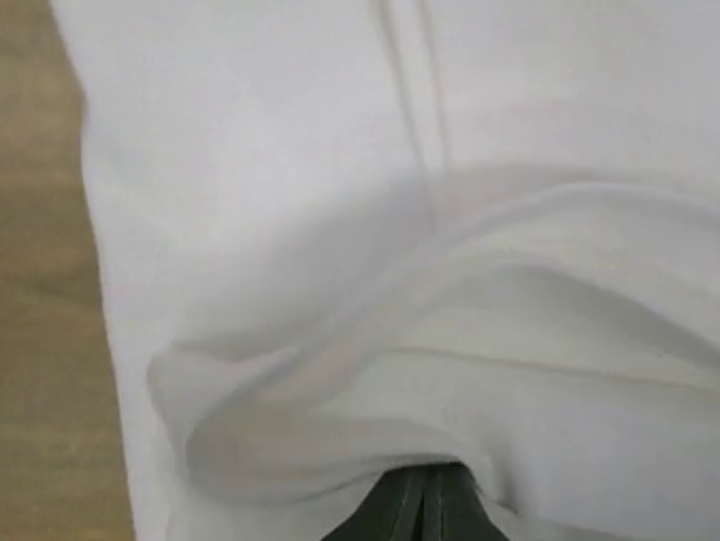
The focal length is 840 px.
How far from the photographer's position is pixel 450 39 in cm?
14.5

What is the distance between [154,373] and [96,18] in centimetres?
6.1

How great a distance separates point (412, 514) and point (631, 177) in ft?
0.248

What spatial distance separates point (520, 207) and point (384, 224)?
0.96 inches

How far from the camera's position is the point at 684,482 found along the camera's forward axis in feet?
0.494

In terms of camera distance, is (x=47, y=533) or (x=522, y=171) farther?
(x=47, y=533)

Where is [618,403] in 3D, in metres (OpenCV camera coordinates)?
(0.048, 0.025, 0.150)

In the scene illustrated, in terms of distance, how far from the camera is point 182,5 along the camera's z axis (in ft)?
0.480

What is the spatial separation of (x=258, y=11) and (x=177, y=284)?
4.9 cm

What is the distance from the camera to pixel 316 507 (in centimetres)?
15.6

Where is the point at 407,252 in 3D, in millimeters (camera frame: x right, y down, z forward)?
(9, -3, 150)

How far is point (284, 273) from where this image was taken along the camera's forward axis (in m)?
0.154

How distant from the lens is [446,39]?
0.475ft

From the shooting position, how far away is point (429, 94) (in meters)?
0.147

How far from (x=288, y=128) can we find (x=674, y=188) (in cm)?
6.9

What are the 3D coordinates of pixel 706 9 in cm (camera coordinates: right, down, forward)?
(5.9, -4.5, 14.2)

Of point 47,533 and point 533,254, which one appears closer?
point 533,254

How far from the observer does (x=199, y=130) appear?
150 millimetres

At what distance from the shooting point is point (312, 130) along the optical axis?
0.493 ft
